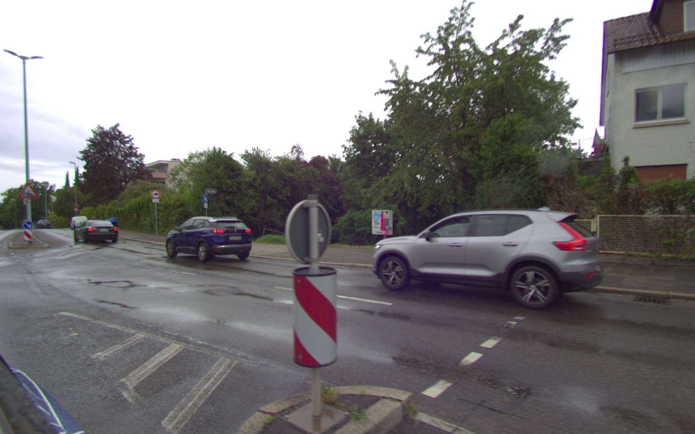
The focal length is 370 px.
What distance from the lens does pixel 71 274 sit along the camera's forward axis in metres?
10.4

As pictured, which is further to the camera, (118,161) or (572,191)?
(118,161)

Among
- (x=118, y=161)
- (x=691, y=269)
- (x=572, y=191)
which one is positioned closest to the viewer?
(x=691, y=269)

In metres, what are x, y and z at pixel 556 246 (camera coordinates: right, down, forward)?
(3.26, 0.44, 5.90)

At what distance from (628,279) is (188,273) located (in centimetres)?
1028

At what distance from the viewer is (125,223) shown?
39.7 m

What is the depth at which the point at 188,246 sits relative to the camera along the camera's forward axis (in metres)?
13.8

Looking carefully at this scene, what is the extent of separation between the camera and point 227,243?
12.6 meters

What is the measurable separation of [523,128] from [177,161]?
70.1 m

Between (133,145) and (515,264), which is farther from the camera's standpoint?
(133,145)

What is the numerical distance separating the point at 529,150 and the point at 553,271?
7.67 meters

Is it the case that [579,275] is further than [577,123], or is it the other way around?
[577,123]

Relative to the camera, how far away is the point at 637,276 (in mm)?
5164

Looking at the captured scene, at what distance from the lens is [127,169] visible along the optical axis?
57.0m

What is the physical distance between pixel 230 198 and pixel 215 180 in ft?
5.21

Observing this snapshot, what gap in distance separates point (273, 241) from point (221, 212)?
658cm

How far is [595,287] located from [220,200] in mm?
24230

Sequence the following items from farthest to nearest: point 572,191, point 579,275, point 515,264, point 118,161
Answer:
point 118,161 → point 572,191 → point 515,264 → point 579,275

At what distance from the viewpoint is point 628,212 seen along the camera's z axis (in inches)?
398

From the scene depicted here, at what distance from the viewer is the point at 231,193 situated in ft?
90.1

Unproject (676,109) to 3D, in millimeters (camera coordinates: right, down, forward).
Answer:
(14104, -4495, 16214)

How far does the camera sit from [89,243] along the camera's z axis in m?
22.8

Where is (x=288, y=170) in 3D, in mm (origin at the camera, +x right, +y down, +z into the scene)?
(-4875, -3711, 30556)
